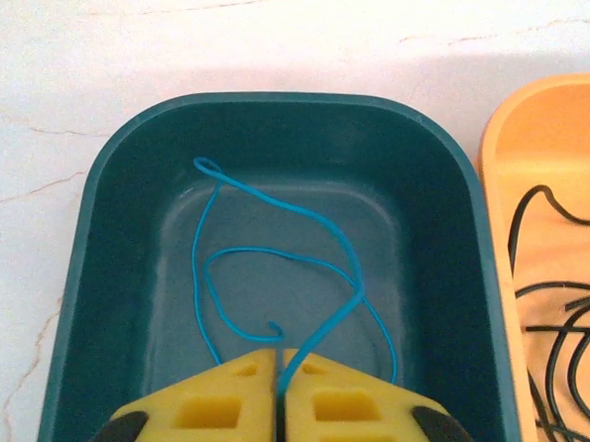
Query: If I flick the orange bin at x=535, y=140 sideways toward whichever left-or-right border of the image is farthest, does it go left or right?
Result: left
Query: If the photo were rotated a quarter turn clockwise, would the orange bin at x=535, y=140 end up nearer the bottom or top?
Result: bottom
